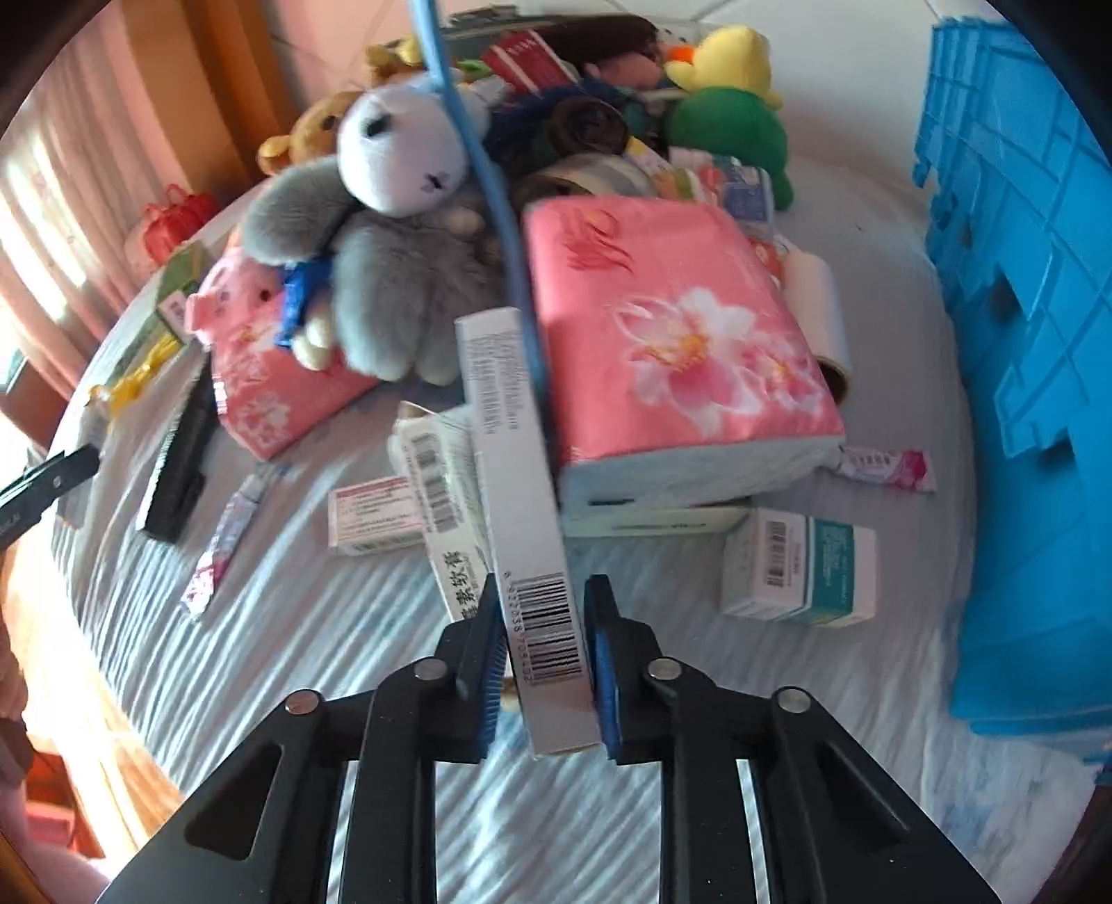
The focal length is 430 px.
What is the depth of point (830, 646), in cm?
14.8
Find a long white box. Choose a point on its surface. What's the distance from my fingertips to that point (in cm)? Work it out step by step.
Where the fingertips would meet: at (551, 593), depth ≈ 12.9 cm
Long white box: at (536, 557), depth ≈ 10.1 cm
Ahead = object depth − fingertip depth = 10.1 − 12.9 = -2.8 cm
Right of the fingertips ≈ -0.4 cm
Down from the fingertips ≈ -1.7 cm
Total distance = √(ahead² + right² + down²) = √((-2.8)² + (-0.4)² + (-1.7)²) = 3.3 cm
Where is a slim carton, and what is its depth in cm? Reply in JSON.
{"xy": [452, 550], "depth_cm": 14.4}
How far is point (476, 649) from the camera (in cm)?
8.6
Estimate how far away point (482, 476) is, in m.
0.11
